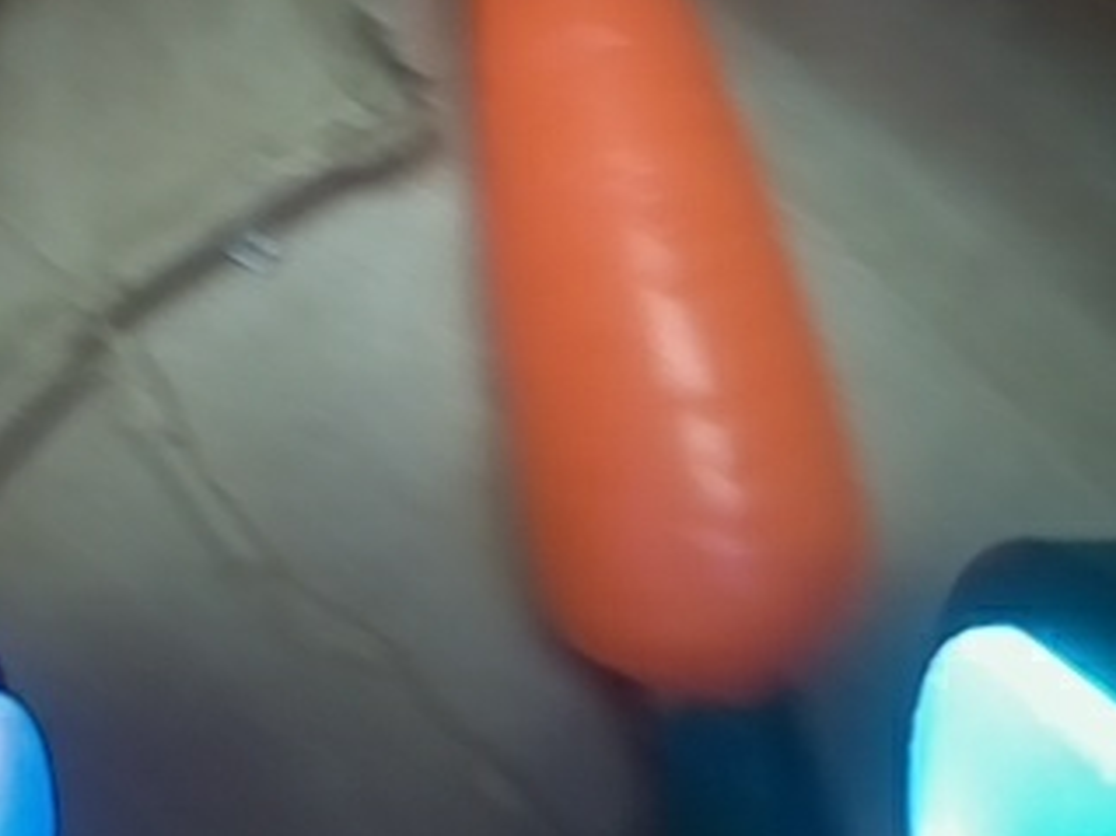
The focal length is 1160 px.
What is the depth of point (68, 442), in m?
0.11
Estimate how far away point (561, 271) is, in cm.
9.8
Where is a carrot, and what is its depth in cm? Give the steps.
Pixel: (669, 414)
Endpoints: (483, 213), (754, 160)
Size in pixels = sqrt((754 - 483)^2 + (213 - 160)^2) = 276 px
True size: about 2.4 cm
Depth = focal length * true size / size in pixels = 1160 * 2.4 / 276 = 10.1 cm
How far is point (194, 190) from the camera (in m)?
0.11
